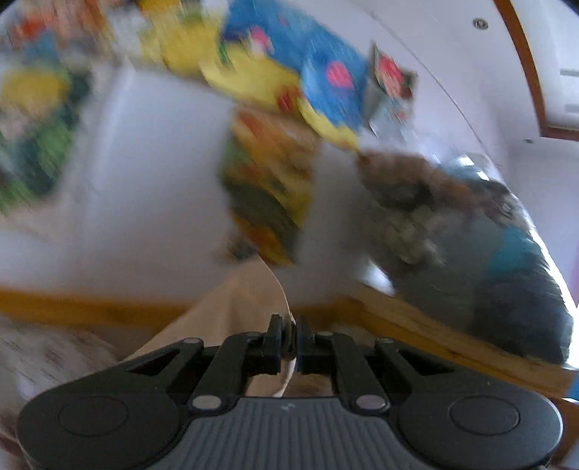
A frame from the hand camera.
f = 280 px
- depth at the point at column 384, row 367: 7.7 cm
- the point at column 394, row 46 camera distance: 80.8 cm
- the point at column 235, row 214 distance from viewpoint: 59.8 cm
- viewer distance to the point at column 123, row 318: 44.4 cm
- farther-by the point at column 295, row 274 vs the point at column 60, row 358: 35.6 cm
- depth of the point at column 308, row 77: 65.0 cm
